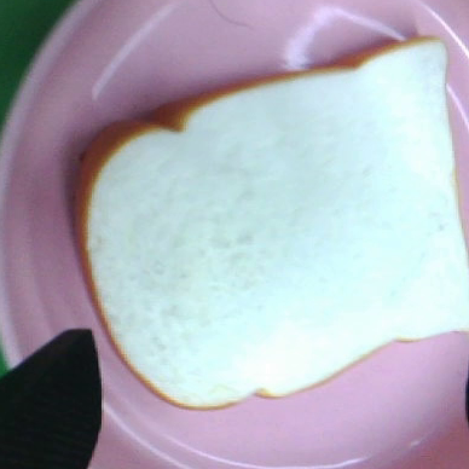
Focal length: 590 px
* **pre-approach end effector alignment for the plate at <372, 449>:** Right 3.6 centimetres, then down 9.5 centimetres.
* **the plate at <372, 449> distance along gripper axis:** 8.1 centimetres.
